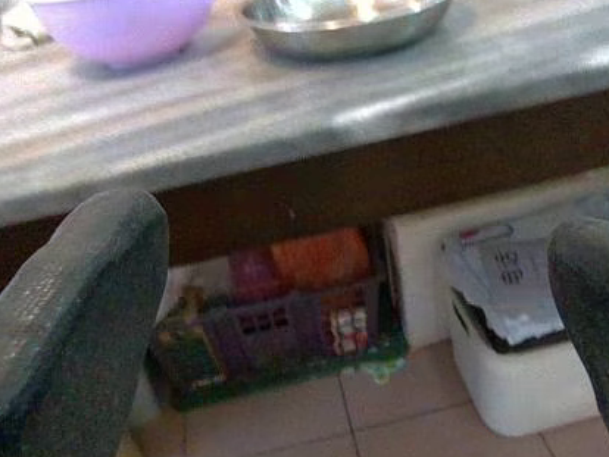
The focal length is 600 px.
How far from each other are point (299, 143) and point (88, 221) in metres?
0.237

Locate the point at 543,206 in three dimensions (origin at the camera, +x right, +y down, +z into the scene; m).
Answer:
(0.381, -0.036, 0.943)

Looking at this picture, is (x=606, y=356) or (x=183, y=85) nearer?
(x=606, y=356)

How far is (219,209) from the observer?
13.46 inches

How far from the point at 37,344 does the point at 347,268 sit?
951 millimetres

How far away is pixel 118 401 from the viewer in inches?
3.28

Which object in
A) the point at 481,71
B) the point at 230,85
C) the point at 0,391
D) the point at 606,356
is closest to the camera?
the point at 0,391

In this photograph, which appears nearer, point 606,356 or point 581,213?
point 606,356

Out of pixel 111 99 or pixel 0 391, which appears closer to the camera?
pixel 0 391

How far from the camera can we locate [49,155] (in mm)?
341

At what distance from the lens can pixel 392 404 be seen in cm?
102.1

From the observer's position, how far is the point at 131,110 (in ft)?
1.231

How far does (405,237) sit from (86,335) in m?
0.892

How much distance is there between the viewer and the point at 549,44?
1.129 feet

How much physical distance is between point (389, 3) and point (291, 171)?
7.49 inches

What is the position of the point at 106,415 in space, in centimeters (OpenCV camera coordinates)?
(-2.5, 2.4, 7.9)

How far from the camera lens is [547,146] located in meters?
0.354

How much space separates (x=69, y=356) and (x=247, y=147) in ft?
0.831

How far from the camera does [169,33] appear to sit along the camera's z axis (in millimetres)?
421

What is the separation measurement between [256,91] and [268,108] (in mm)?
28

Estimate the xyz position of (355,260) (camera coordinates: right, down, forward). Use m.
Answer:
(0.084, 0.053, 1.006)

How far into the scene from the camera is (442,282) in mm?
1009

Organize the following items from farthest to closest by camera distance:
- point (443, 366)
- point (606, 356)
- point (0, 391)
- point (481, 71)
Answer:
point (443, 366) → point (481, 71) → point (606, 356) → point (0, 391)
